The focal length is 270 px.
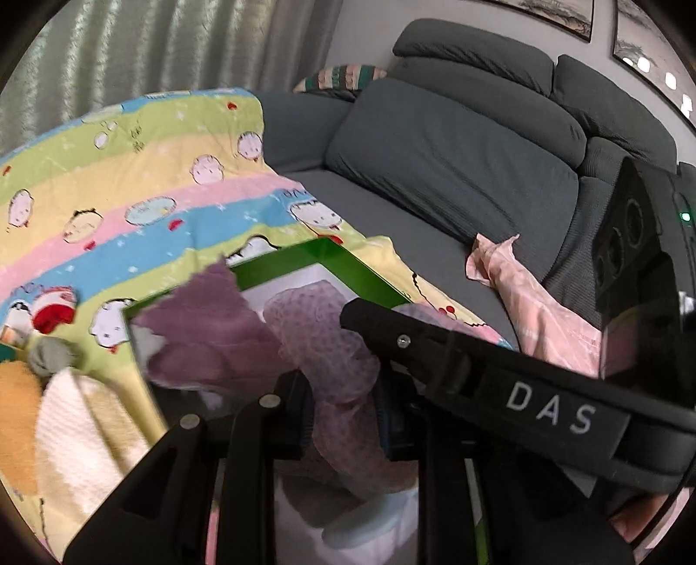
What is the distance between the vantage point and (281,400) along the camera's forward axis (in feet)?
0.250

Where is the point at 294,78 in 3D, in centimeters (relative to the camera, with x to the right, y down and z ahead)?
(-25.4, -95.9, 95.1)

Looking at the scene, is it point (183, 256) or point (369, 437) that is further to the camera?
point (183, 256)

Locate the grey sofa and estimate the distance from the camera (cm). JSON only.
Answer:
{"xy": [457, 174], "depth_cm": 54.8}

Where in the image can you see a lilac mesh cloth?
(331, 348)

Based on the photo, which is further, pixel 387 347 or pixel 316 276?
pixel 316 276

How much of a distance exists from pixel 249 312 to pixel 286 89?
1206 mm

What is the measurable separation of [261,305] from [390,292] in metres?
0.120

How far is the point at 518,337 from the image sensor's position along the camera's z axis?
36.8 centimetres

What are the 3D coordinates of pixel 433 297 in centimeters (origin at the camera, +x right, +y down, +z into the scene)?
(12.2, 1.8, 37.6)

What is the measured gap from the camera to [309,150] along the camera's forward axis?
0.705 metres

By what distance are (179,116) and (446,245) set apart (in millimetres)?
645

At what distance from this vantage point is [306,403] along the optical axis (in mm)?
81

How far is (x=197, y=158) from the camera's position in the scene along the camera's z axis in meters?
0.457

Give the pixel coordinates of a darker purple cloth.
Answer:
[205, 330]

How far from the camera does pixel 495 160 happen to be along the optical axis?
1.708ft

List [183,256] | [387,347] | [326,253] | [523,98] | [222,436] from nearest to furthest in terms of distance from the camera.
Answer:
[222,436] → [387,347] → [326,253] → [183,256] → [523,98]

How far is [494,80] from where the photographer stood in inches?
21.19

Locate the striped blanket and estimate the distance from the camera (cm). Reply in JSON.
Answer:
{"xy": [131, 183], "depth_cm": 36.7}

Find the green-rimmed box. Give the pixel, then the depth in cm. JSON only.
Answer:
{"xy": [361, 278], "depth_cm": 24.9}

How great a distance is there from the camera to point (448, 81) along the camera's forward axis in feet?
1.945

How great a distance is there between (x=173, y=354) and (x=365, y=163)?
64.7cm
